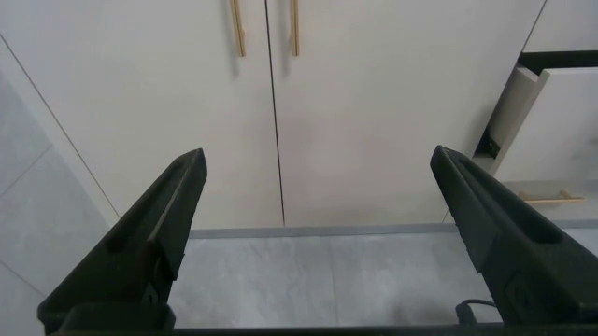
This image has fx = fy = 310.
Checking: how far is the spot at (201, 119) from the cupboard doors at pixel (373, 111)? 12.6 inches.
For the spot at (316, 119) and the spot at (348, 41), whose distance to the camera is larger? The spot at (316, 119).
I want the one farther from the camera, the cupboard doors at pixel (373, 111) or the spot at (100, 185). The spot at (100, 185).
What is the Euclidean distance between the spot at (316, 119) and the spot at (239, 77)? 6.3 inches.
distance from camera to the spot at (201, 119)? 22.2 inches.
